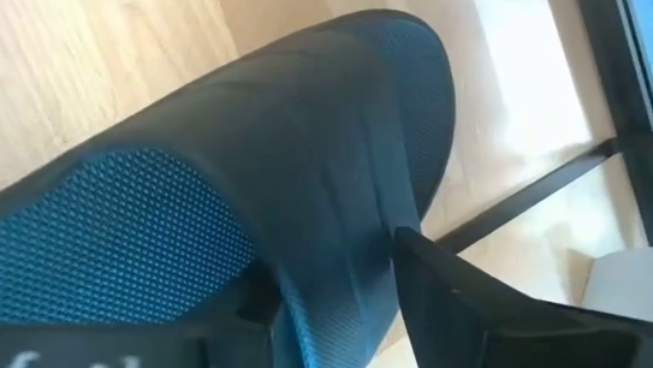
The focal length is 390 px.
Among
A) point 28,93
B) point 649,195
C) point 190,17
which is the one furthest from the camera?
point 649,195

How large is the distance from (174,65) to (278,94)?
68 millimetres

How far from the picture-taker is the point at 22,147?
4.67 inches

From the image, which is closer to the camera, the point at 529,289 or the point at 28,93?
the point at 28,93

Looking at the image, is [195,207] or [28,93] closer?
[195,207]

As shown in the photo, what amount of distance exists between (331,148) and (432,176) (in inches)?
3.13

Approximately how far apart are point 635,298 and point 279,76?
0.740ft

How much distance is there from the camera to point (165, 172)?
0.085 metres

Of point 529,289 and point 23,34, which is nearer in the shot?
point 23,34

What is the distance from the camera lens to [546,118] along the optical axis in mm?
246

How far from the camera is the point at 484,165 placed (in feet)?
0.720

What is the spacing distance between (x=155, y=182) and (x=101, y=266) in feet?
0.075

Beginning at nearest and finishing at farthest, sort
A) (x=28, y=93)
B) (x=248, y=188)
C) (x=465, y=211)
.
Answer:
1. (x=248, y=188)
2. (x=28, y=93)
3. (x=465, y=211)

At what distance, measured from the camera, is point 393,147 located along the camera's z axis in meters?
0.127

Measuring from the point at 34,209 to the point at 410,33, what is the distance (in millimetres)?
131

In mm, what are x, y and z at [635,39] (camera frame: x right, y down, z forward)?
(203, -95, 260)

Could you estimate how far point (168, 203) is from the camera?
8.8 centimetres

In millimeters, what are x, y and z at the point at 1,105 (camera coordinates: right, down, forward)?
(-100, -24, 117)

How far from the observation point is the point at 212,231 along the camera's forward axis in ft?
0.307

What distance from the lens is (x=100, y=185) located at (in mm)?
82

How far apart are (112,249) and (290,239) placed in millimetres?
40

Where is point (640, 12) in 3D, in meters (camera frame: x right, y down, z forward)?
(0.212, -0.116, 0.267)

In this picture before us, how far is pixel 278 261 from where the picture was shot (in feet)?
0.258
